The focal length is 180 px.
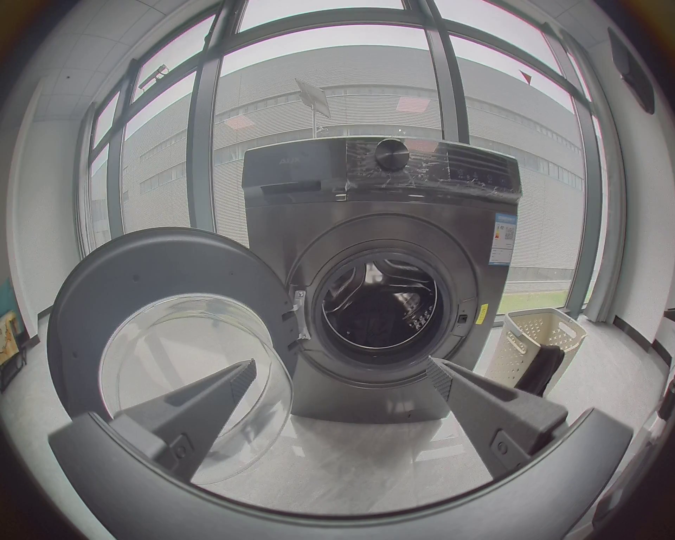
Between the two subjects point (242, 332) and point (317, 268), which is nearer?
point (242, 332)

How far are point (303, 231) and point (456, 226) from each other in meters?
0.300

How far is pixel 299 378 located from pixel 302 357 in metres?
0.095

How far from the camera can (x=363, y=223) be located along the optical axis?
1.103 feet

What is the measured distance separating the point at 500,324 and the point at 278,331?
1439 mm

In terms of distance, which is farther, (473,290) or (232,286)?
(473,290)

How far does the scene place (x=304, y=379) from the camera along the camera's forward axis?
479 mm

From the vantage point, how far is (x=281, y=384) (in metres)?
0.257

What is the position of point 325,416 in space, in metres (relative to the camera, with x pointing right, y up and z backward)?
(-0.041, -0.515, -0.533)

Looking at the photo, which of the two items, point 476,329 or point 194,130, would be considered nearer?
point 476,329

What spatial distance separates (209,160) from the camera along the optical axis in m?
0.927

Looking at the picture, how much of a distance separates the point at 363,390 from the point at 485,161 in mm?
637

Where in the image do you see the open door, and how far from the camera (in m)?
(176, 322), 0.183 m

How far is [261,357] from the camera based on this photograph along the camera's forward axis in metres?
0.253

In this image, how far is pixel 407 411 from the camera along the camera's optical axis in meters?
0.483

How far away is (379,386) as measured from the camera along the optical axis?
0.458 meters

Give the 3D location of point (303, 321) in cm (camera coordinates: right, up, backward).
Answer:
(-7.9, -12.3, -42.1)

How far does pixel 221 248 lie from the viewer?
9.02 inches
